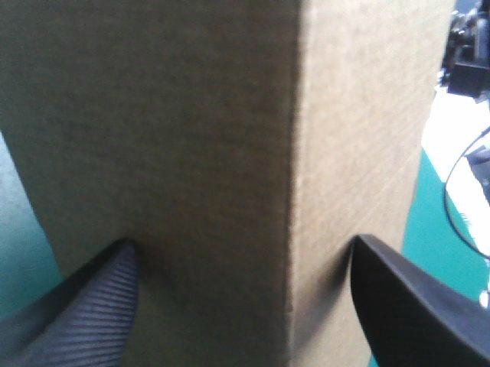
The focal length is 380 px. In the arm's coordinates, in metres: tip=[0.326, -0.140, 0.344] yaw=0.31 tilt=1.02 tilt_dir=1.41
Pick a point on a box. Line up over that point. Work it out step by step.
Box: at (230, 115)
Going straight down, the gripper lands at: (246, 263)
Error right in the picture ~ -0.035 m
Error up in the picture ~ 0.018 m
Picture right, in the arm's axes = (cos(yaw), sin(yaw)) = (cos(0.31), sin(0.31)) = (0.952, 0.305)
Picture up, in the arm's axes = (-sin(yaw), cos(yaw)) = (-0.305, 0.952)
Move = error right * picture right + error up * picture up = -0.035 * (0.952, 0.305) + 0.018 * (-0.305, 0.952) = (-0.039, 0.006) m
New position = tip + move = (0.326, -0.140) + (-0.039, 0.006) = (0.287, -0.134) m
Length of the move = sqrt((-0.039)**2 + 0.006**2) = 0.039 m
Lined up before the move (within 0.02 m)? 0.039 >= 0.02, so no
